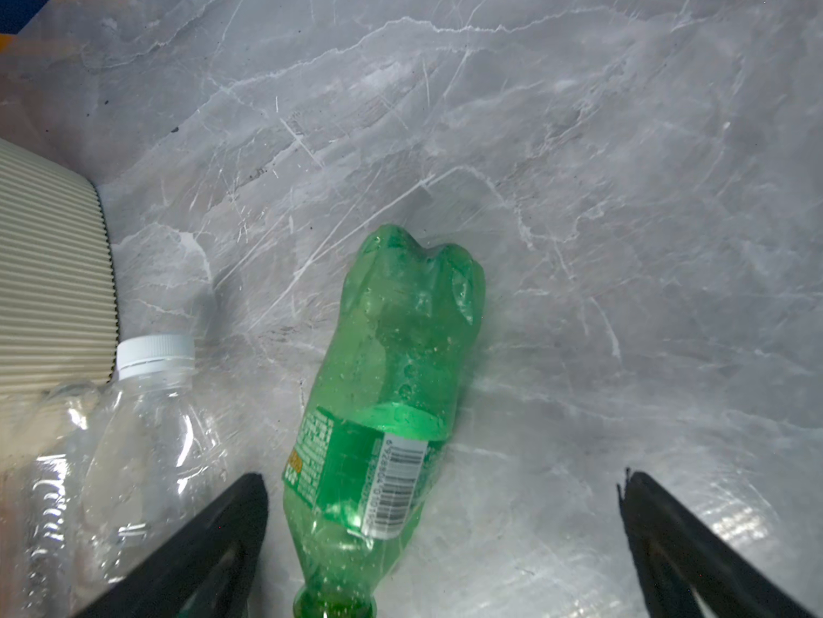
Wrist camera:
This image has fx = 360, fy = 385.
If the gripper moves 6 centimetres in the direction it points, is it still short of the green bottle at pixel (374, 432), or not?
no

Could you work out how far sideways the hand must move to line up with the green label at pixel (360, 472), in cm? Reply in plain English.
The arm's lateral step to align the jaws with the green label at pixel (360, 472) is 2.6 centimetres left.

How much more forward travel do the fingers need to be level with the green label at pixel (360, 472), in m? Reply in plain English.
The forward distance from the fingertips along the gripper's pointing direction to the green label at pixel (360, 472) is 0.020 metres.

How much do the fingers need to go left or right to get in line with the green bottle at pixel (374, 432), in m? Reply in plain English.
The side offset from the fingertips to the green bottle at pixel (374, 432) works out to 0.022 metres left.

